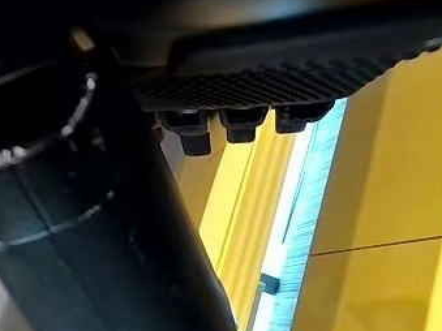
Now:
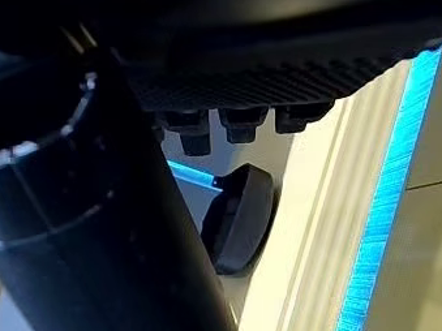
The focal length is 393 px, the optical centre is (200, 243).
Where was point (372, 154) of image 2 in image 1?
[259, 242]
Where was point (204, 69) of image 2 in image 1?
on the gripper
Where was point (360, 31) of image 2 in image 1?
on the gripper
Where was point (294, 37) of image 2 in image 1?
on the gripper
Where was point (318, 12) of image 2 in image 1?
on the gripper
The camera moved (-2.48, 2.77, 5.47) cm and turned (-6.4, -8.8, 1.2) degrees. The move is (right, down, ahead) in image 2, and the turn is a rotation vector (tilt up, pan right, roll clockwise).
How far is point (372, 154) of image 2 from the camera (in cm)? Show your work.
Match in image 1: (259, 242)
Lens distortion: small
Without the rotation = (259, 242) rotated by (6.4, 8.8, -1.2) degrees = (323, 195)
Disparity in x = 323 - 372 = -49 px
Pixels from centre = 323 - 200 = 123 px
Depth = (focal length · move right - pixels from centre · move ahead) / disparity = (393 · (-2.48) - 123 · 5.47) / (-49) = (-974.64 - 672.81) / (-49) = -1647.45 / (-49) = 33.6 cm
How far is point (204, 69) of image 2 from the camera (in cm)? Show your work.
Match in image 1: it moves with the camera, so can't triangulate
Depth by eye ≈ 5.7 cm
